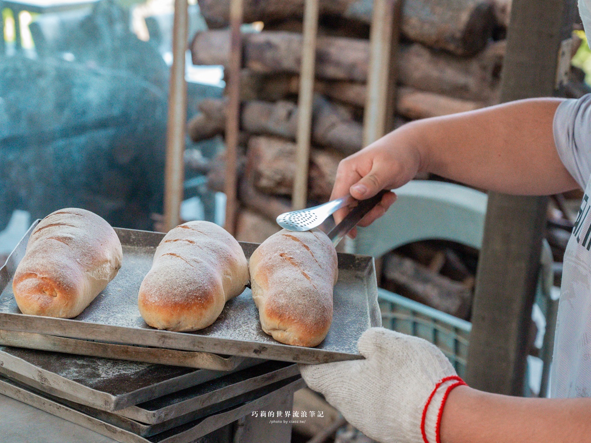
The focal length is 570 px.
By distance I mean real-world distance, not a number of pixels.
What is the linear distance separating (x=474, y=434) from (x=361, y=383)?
194mm

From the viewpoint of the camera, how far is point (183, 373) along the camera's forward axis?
100 centimetres

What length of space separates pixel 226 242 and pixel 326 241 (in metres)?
0.23

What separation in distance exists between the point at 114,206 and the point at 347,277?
154 inches

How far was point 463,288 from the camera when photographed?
3.20m

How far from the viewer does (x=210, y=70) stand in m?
4.79

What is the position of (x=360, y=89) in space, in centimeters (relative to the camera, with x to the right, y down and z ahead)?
(40, -81, 346)

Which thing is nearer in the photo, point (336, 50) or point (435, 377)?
point (435, 377)

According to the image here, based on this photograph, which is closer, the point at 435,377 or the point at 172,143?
the point at 435,377

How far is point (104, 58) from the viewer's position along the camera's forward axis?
463 cm

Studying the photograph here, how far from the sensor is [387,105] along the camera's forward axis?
130 inches

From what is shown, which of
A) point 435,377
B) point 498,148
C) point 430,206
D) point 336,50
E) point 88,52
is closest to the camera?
point 435,377

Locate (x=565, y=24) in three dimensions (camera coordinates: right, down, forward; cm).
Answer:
(103, -75, 217)

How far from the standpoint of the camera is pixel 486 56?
2942 mm

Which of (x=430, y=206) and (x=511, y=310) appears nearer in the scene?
(x=511, y=310)

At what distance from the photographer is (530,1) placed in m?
2.18

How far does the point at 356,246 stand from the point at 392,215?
0.28m

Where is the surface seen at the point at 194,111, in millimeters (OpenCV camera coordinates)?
(-907, -989, 5080)

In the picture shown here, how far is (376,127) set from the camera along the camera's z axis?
127 inches

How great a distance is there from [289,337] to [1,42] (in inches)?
172

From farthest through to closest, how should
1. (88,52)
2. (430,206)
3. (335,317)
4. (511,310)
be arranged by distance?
(88,52) → (430,206) → (511,310) → (335,317)

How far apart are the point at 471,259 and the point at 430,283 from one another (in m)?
0.40

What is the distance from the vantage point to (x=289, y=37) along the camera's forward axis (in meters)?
3.64
